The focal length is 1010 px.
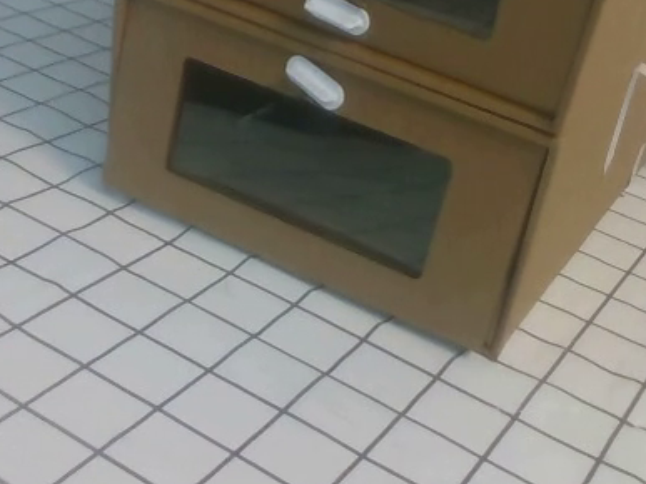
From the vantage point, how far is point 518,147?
0.491 meters

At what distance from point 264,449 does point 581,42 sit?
0.239 metres

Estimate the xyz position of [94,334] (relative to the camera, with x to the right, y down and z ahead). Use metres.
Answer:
(-0.117, 0.047, 0.525)

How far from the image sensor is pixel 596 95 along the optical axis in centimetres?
51.2

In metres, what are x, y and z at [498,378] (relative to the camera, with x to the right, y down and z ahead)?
(0.094, 0.073, 0.539)

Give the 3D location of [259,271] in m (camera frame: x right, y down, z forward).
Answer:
(-0.037, 0.017, 0.592)

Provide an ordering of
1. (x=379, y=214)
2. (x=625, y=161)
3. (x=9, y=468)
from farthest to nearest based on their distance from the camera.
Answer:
(x=625, y=161) > (x=379, y=214) > (x=9, y=468)

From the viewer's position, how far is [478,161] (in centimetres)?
50.4

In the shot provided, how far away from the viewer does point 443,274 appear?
53.9 centimetres

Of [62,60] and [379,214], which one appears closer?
[379,214]

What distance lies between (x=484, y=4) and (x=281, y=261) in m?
0.200

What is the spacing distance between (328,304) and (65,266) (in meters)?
0.147

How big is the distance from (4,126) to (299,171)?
0.804 ft

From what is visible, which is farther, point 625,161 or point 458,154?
point 625,161

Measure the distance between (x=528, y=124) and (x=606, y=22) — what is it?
0.195 ft

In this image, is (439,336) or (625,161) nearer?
(439,336)

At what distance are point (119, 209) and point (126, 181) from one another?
20 mm

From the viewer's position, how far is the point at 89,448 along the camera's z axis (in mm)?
457

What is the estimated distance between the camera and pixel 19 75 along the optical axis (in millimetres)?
768

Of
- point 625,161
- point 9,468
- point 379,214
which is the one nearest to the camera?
point 9,468

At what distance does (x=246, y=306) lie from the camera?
56.2 cm

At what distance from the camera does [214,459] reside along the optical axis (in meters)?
0.461

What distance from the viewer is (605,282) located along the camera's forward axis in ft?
2.086
